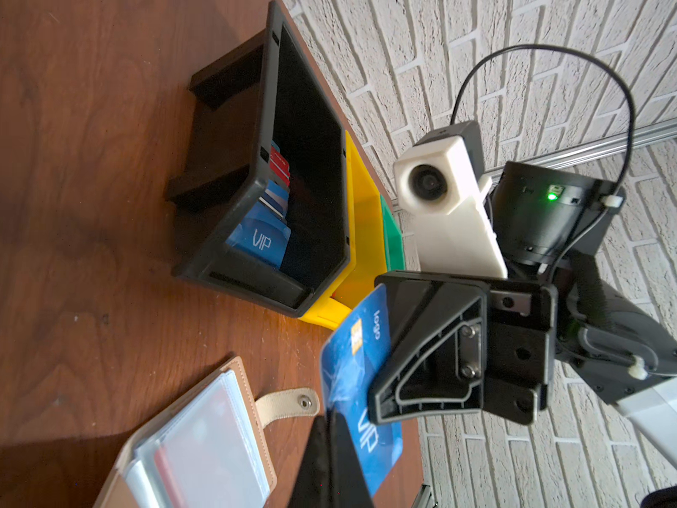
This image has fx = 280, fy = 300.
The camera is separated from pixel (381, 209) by 15.2 inches.
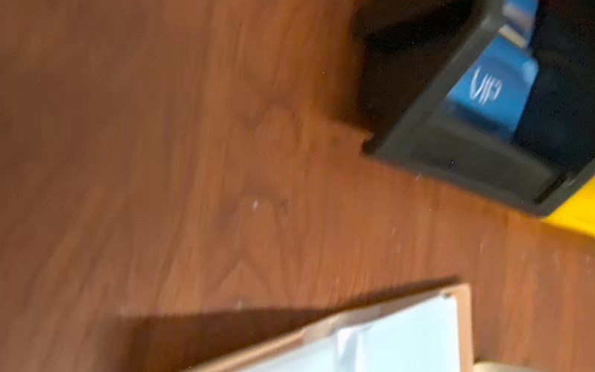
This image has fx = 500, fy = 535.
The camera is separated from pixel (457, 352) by 9.5 inches.
